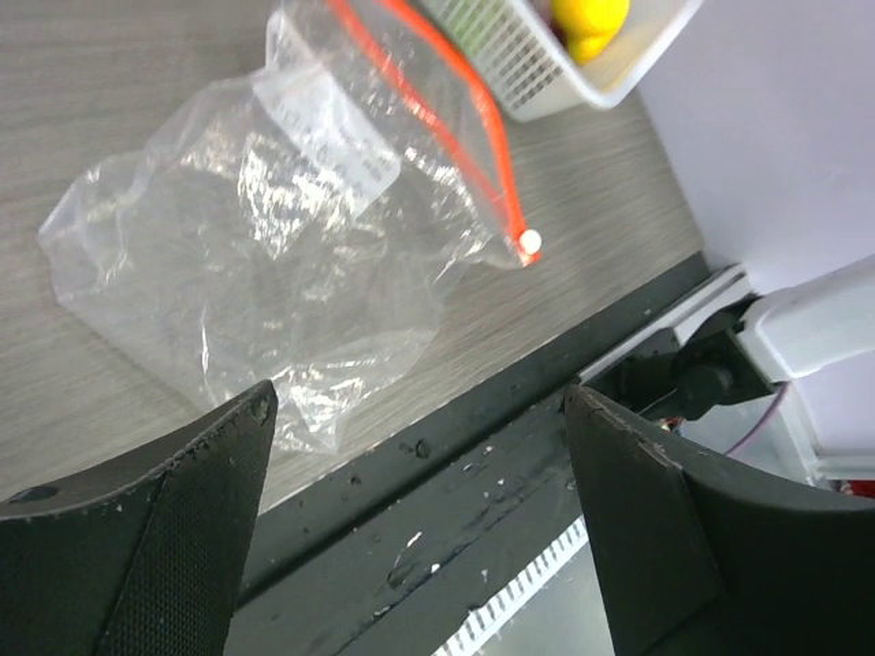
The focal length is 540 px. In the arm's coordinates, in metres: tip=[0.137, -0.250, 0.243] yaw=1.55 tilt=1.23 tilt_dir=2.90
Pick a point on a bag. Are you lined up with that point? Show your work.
Bag: pixel (283, 239)
Going straight down, the gripper lands at: (236, 450)
Offset right in the image ≈ 0.017 m
Offset up in the image ≈ 0.147 m
Image right, in the arm's axes = (cos(yaw), sin(yaw)) = (cos(1.55), sin(1.55)) = (0.021, 1.000)
Image up, in the arm's axes = (-sin(yaw), cos(yaw)) = (-1.000, 0.021)
Move = offset right × image right + offset up × image up = 0.017 × (0.021, 1.000) + 0.147 × (-1.000, 0.021) = (-0.147, 0.020) m
New position = tip + move = (0.137, -0.250) + (-0.147, 0.020) = (-0.010, -0.230) m
Length of the move = √((-0.147)² + 0.020²) = 0.148 m
Lined up (within 0.02 m)? 0.148 ≥ 0.02, so no
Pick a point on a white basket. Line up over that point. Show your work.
White basket: pixel (529, 74)
Going straight down, the gripper lands at: (236, 450)
Offset right in the image ≈ 0.199 m
Offset up in the image ≈ 0.327 m
Image right, in the arm's axes = (cos(yaw), sin(yaw)) = (cos(1.55), sin(1.55)) = (0.021, 1.000)
Image up, in the arm's axes = (-sin(yaw), cos(yaw)) = (-1.000, 0.021)
Move = offset right × image right + offset up × image up = 0.199 × (0.021, 1.000) + 0.327 × (-1.000, 0.021) = (-0.323, 0.206) m
New position = tip + move = (0.137, -0.250) + (-0.323, 0.206) = (-0.186, -0.044) m
Length of the move = √((-0.323)² + 0.206²) = 0.383 m
Lined up already (within 0.02 m)? 0.383 ≥ 0.02, so no
